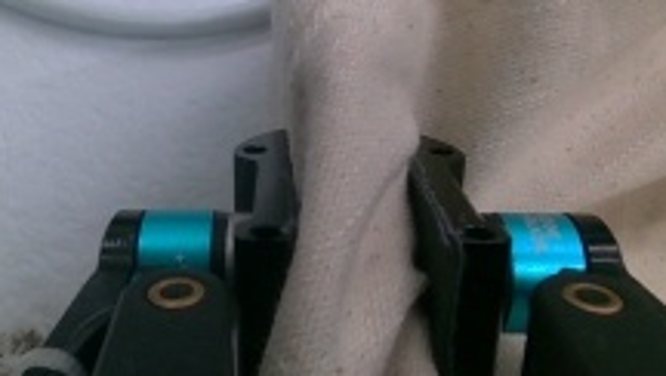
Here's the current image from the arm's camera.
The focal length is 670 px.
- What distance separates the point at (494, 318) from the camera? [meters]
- Somewhere near 0.082 meters.
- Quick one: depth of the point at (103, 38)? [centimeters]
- It's roughly 14.3 centimeters from the lens.
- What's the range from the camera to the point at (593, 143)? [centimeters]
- I'd estimate 12.9 centimeters.
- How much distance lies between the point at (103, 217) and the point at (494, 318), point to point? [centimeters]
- Looks like 7.8 centimeters.
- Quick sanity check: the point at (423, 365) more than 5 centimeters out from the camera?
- Yes
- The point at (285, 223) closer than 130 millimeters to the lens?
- Yes
